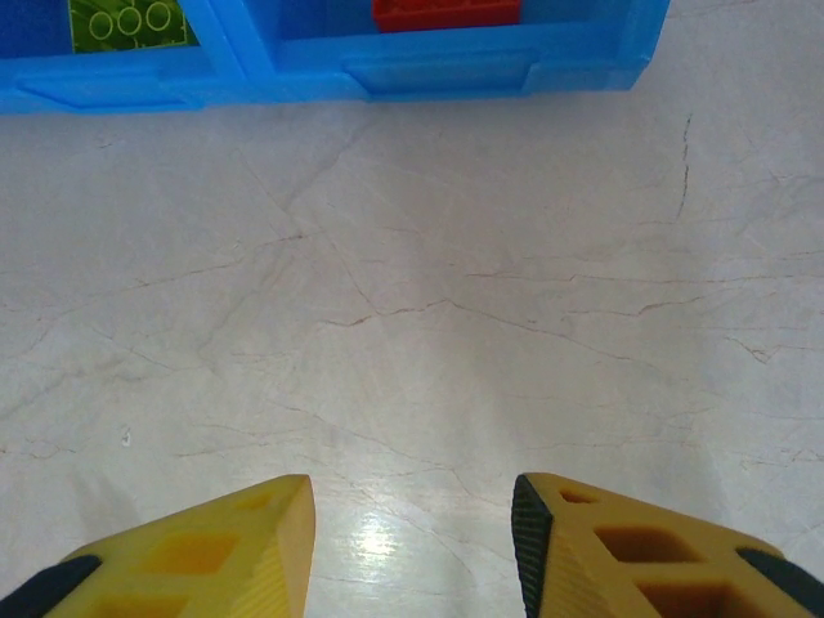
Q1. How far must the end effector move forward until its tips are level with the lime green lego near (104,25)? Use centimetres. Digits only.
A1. 22.2

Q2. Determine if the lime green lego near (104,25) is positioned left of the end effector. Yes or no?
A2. yes

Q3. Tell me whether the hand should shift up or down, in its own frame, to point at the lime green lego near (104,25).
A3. up

